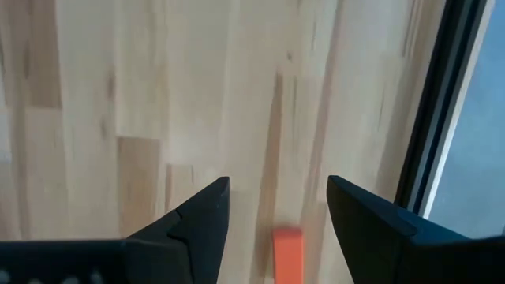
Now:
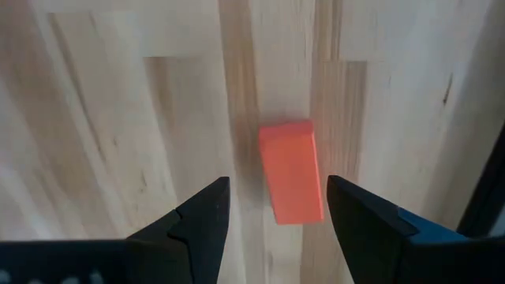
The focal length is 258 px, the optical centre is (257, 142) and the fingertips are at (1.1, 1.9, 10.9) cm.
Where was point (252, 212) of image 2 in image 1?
[257, 280]
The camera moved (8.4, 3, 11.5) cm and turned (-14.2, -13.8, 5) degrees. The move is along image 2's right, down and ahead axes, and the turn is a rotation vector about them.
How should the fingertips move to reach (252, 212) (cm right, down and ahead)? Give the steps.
In image 1: (257, 280)
Lens distortion: small
With the camera's turn undone = (257, 280) rotated by (14.2, 13.8, -5) degrees = (326, 206)
Shift in x = 326 − 252 = 74 px
Pixels from centre = 326 − 257 = 69 px
Depth = (focal length × move right − pixels from centre × move ahead) / shift = (258 × 8.4 − 69 × 11.5) / 74 = (2167.2 − 793.5) / 74 = 1373.7 / 74 = 18.6 cm
Right of the camera = (x − centre x) × depth / focal length = (252 − 257) × 18.6 / 258 = -0.4 cm
Down from the camera = (y − centre y) × depth / focal length = (212 − 142) × 18.6 / 258 = 5.0 cm
Offset = (right, down, depth) − fingertips = (-0.4, 5.0, 18.6) − (1.1, 1.9, 10.9) = (-1.5, 3.1, 7.7) cm
Between the fingers? no
